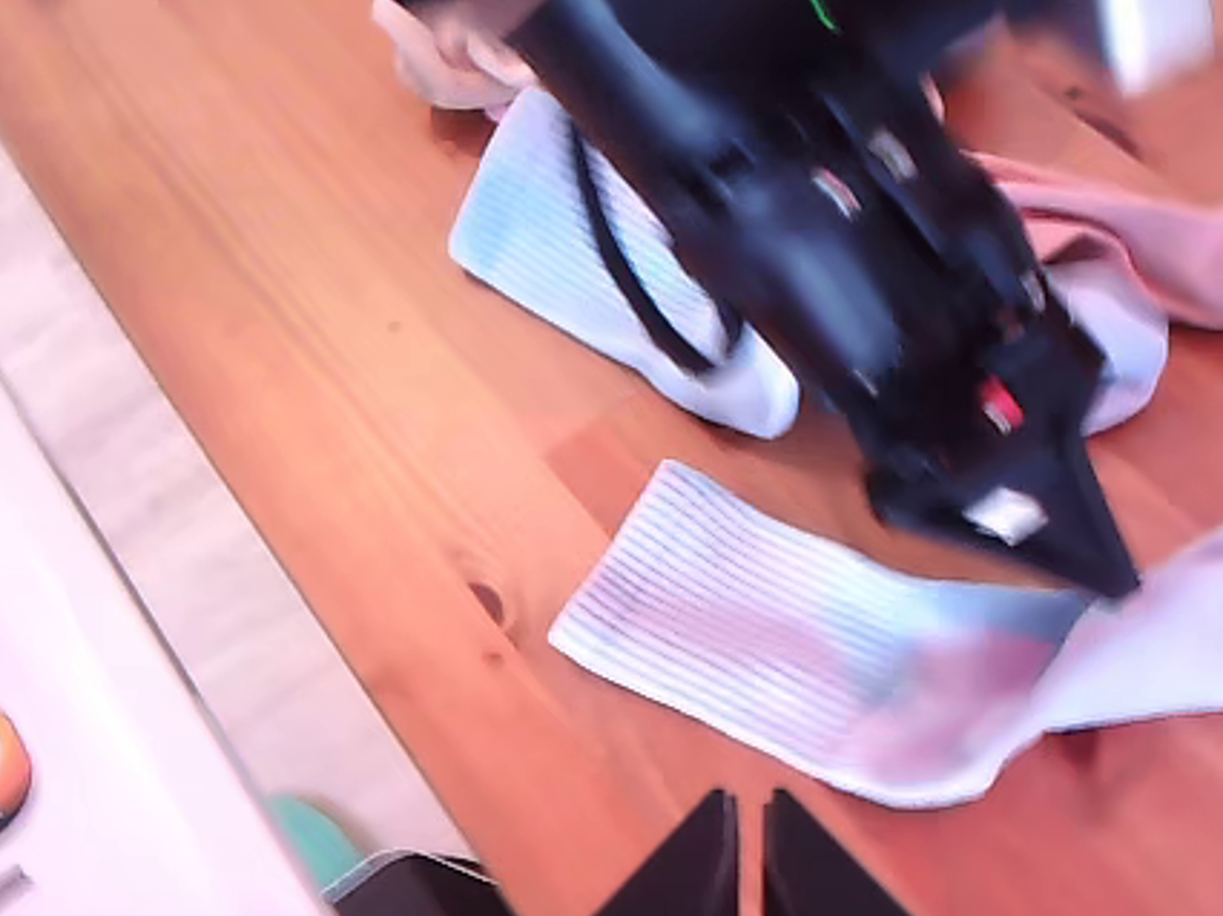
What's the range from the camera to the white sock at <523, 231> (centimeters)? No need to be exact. 45
